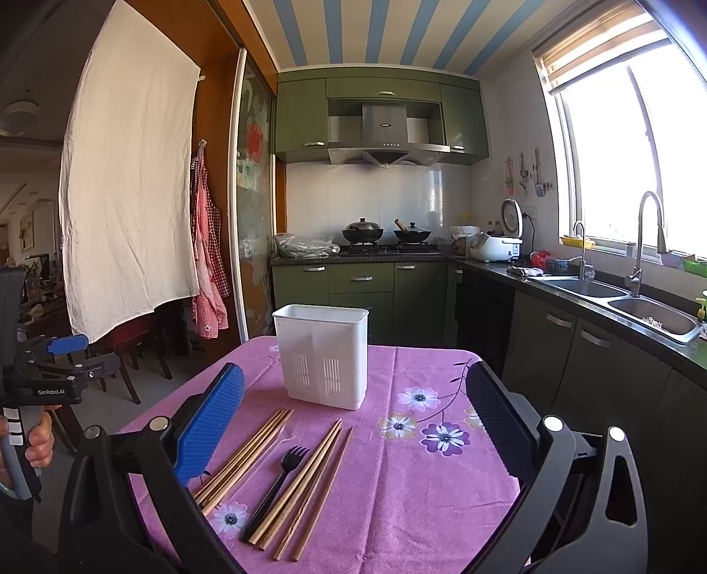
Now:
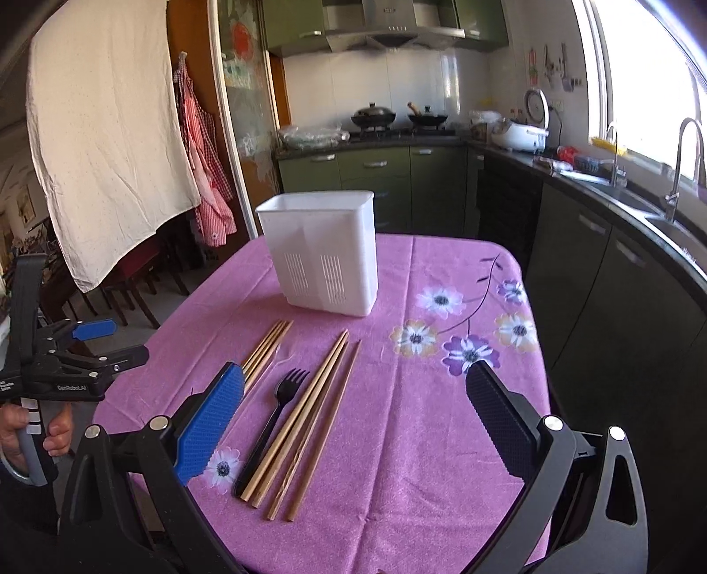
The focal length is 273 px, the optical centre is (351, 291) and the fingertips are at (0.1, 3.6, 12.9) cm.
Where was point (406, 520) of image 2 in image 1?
[398, 557]
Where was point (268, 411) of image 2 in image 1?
[273, 476]
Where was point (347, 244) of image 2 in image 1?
[346, 351]
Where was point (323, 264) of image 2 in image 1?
[324, 365]
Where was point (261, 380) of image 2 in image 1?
[266, 454]
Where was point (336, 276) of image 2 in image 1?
[334, 376]
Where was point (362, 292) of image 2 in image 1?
[354, 390]
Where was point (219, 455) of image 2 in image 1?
[227, 508]
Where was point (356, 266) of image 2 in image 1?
[352, 369]
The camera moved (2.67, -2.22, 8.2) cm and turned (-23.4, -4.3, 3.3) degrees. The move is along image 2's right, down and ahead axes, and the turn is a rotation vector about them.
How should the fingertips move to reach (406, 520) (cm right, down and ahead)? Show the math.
Match in image 1: (398, 557)
Lens distortion: too large to triangulate
Depth ≈ 16.1 cm
Right of the camera ≈ 4.5 cm
Down from the camera ≈ 18.9 cm
From the fingertips = (right, down, depth) − fingertips = (4.5, 18.9, 16.1) − (0.1, 3.6, 12.9) = (4.4, 15.3, 3.2) cm
Between the fingers? no
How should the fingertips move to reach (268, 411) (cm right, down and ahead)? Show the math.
Match in image 1: (273, 476)
Lens distortion: too large to triangulate
Depth ≈ 26.7 cm
Right of the camera ≈ -9.0 cm
Down from the camera ≈ 13.0 cm
From the fingertips = (right, down, depth) − fingertips = (-9.0, 13.0, 26.7) − (0.1, 3.6, 12.9) = (-9.1, 9.4, 13.8) cm
Between the fingers? no
